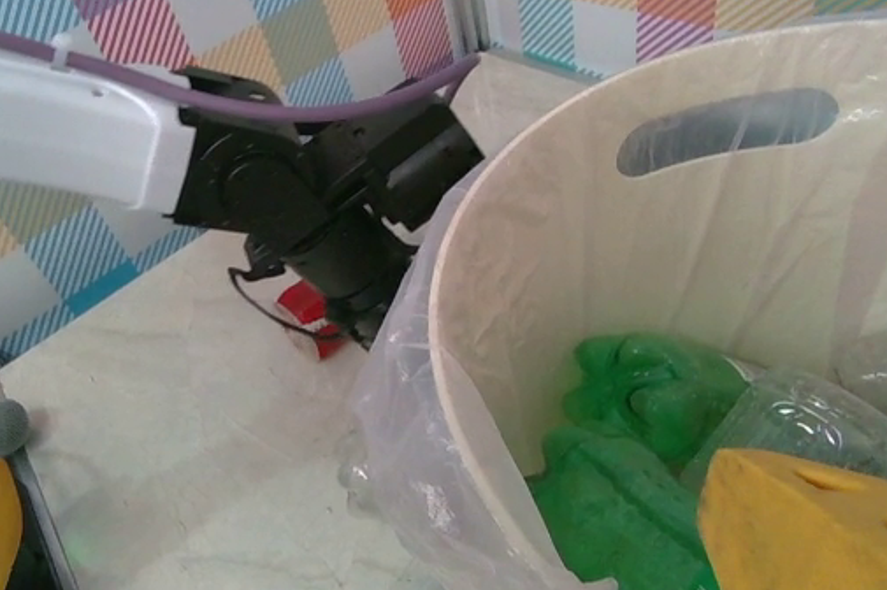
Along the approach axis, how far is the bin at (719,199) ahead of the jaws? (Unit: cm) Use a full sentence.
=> Looking down the gripper's axis, the fingertips are behind the bin by 22.1 centimetres.
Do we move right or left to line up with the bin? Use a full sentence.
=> In this image, the bin sits on the gripper's right.
